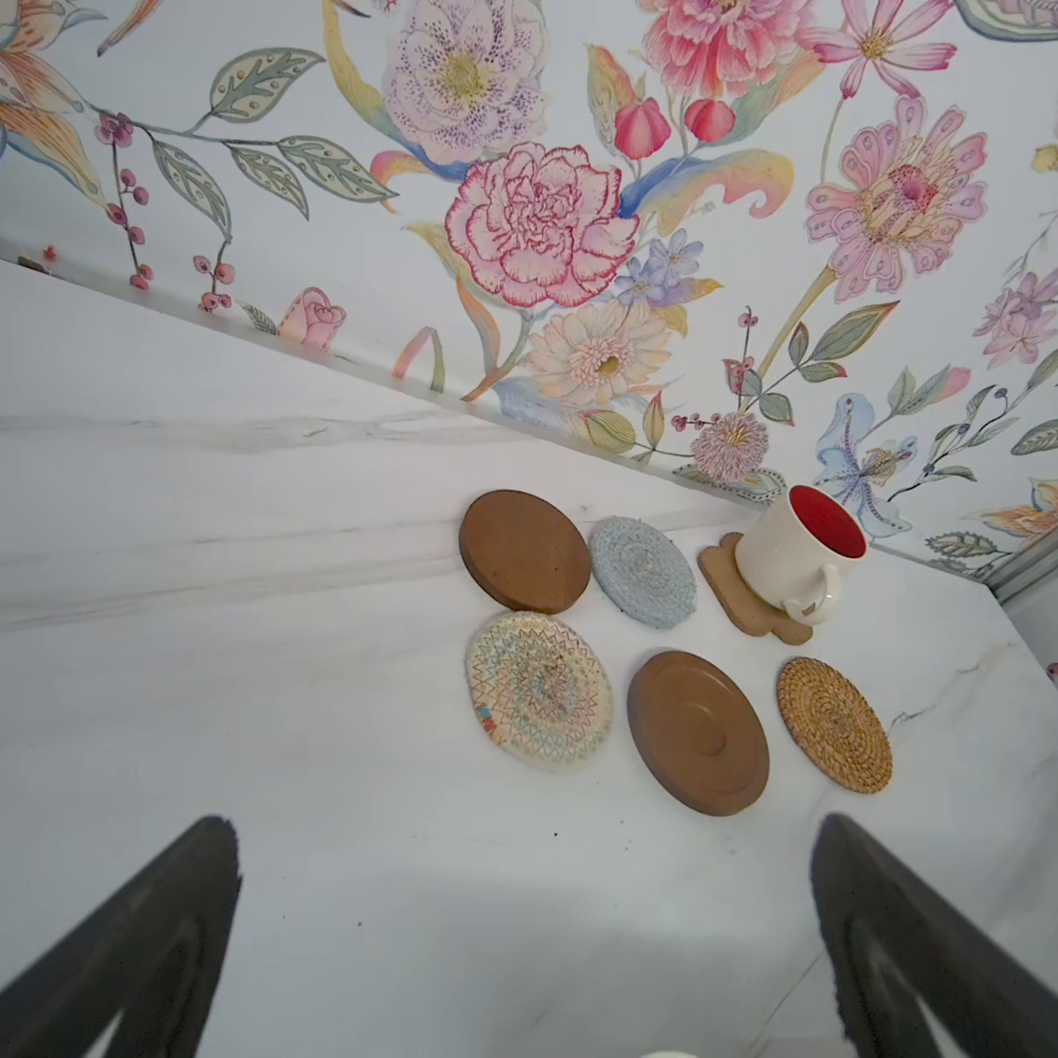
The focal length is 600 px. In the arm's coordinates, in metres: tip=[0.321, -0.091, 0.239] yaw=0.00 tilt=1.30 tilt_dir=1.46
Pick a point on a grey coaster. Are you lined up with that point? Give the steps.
Grey coaster: at (642, 570)
Spot straight below the gripper: (309, 1049)
Error right in the picture ≈ 0.197 m
Error up in the picture ≈ 0.300 m
Picture right, in the arm's axes = (cos(yaw), sin(yaw)) = (cos(0.00), sin(0.00)) = (1.000, 0.000)
Picture up, in the arm's axes = (-sin(yaw), cos(yaw)) = (0.000, 1.000)
Move = error right × picture right + error up × picture up = 0.197 × (1.000, 0.000) + 0.300 × (0.000, 1.000) = (0.197, 0.300) m
Goal = tip + move = (0.321, -0.091) + (0.197, 0.300) = (0.518, 0.209) m
Length of the move = √(0.197² + 0.300²) = 0.359 m
Lined up (within 0.02 m)? 0.359 ≥ 0.02, so no
